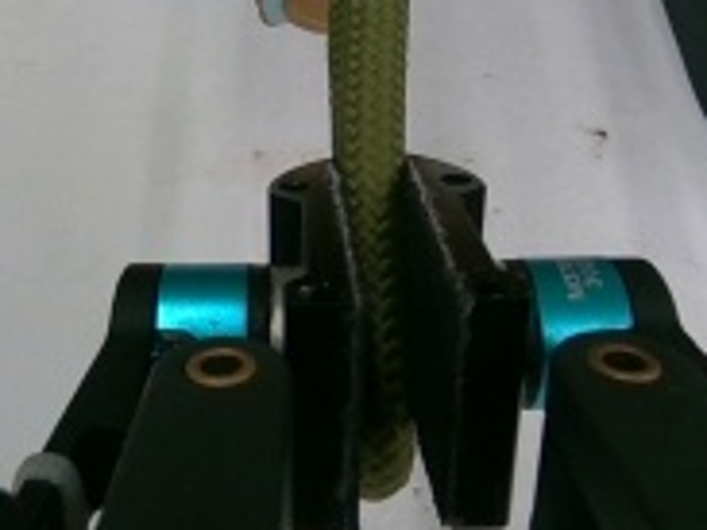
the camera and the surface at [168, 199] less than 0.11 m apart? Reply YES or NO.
NO
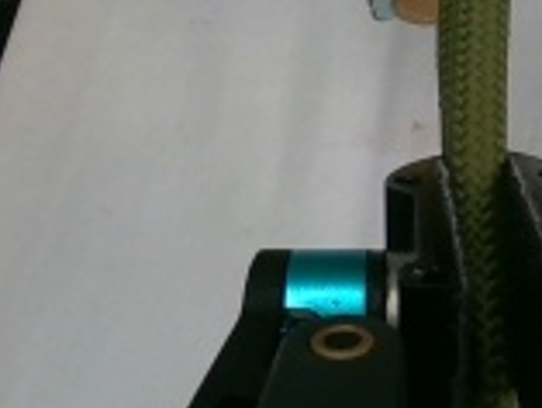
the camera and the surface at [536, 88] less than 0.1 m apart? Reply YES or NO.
NO
